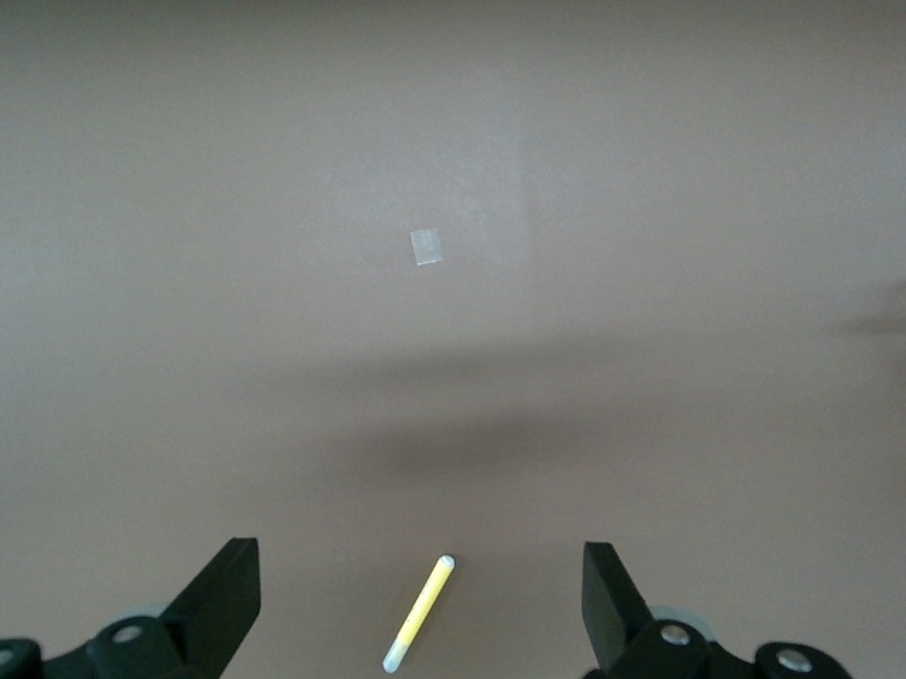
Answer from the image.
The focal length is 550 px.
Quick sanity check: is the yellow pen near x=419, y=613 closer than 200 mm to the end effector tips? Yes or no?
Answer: no
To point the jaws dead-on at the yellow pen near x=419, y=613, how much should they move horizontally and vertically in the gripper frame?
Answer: 27 mm left, 230 mm down
